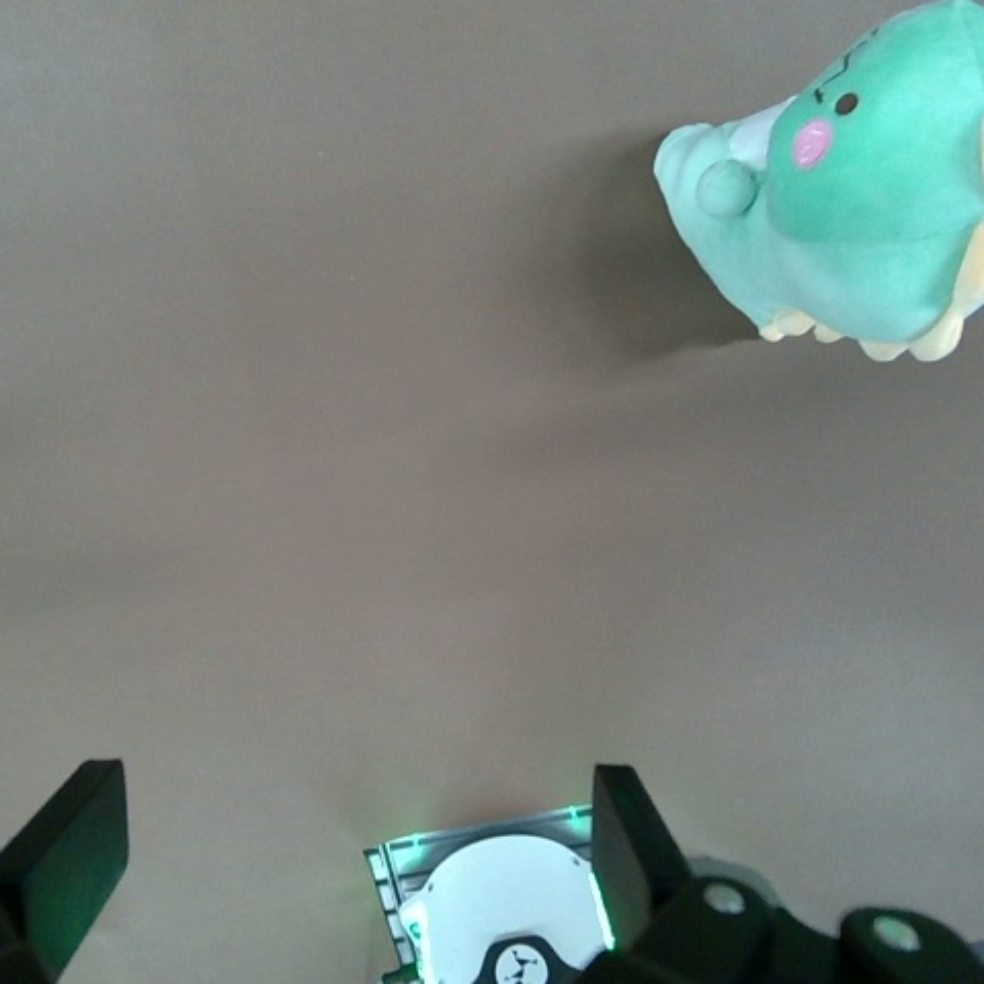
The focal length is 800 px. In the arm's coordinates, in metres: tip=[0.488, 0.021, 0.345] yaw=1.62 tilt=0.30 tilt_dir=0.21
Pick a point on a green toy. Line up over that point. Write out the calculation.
Green toy: pixel (886, 203)
Going straight down, the gripper lands at: (366, 365)
Offset right in the image ≈ 0.200 m
Offset up in the image ≈ 0.100 m
Image right, in the arm's axes = (cos(yaw), sin(yaw)) = (cos(1.62), sin(1.62)) = (-0.049, 0.999)
Image up, in the arm's axes = (-sin(yaw), cos(yaw)) = (-0.999, -0.049)
Move = offset right × image right + offset up × image up = 0.200 × (-0.049, 0.999) + 0.100 × (-0.999, -0.049) = (-0.110, 0.195) m
New position = tip + move = (0.488, 0.021) + (-0.110, 0.195) = (0.378, 0.216) m
Length of the move = √((-0.110)² + 0.195²) = 0.224 m
Lined up before moving (within 0.02 m)? 0.224 ≥ 0.02, so no
